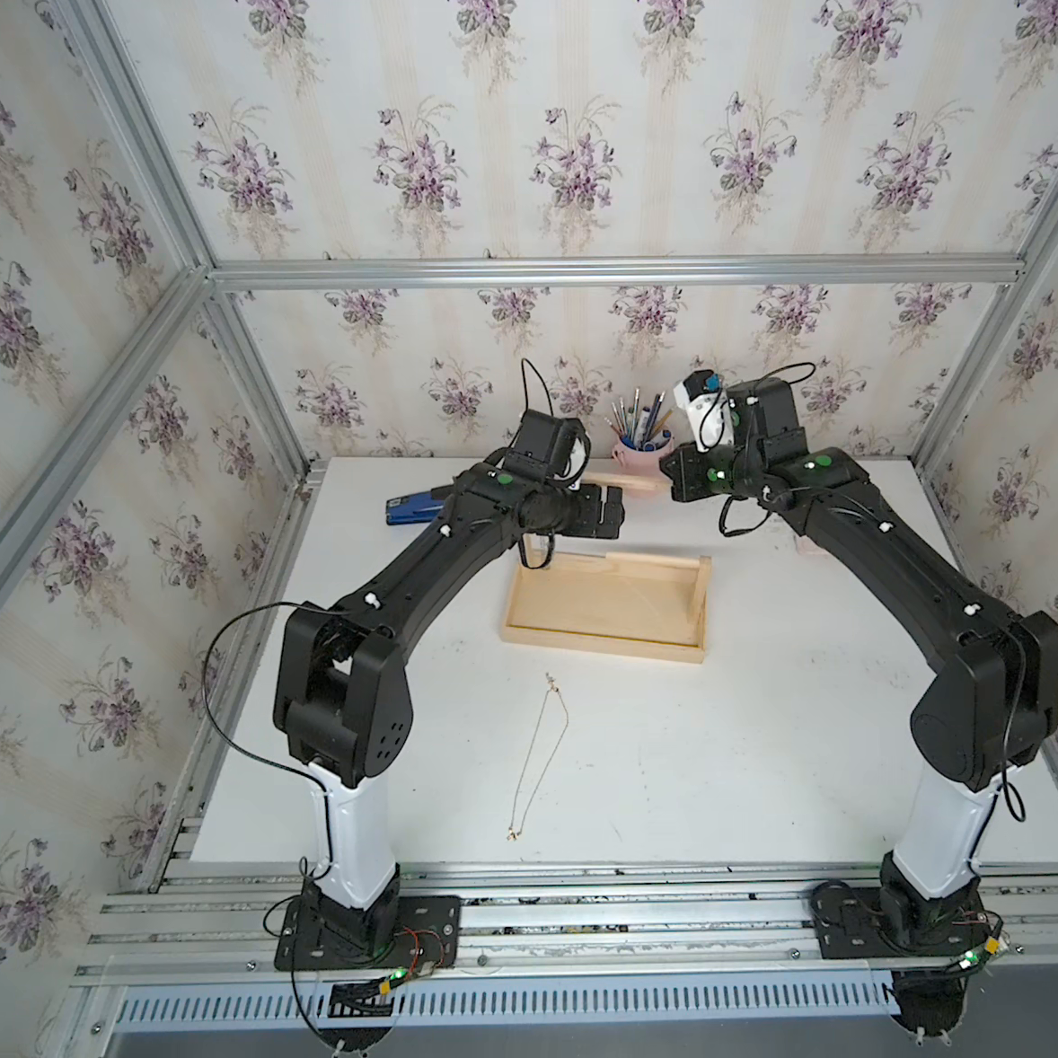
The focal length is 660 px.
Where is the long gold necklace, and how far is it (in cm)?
(524, 770), 86.7 cm
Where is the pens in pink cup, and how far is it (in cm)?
(637, 426), 113.8 cm
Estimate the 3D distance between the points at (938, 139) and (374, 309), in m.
0.835
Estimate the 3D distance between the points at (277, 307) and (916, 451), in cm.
114.8
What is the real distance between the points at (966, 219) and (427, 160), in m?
0.757
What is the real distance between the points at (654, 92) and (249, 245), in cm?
59.6
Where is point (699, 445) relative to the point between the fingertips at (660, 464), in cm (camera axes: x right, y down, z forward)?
3.3, -1.2, -10.9
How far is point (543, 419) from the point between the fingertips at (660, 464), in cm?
22.0
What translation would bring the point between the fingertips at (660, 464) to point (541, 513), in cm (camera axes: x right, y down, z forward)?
-14.1, 6.7, -19.6
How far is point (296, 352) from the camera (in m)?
1.077
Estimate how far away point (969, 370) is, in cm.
110.2
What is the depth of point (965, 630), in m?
0.491
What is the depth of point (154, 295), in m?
0.868
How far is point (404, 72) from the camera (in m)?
0.794
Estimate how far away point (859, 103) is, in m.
0.836
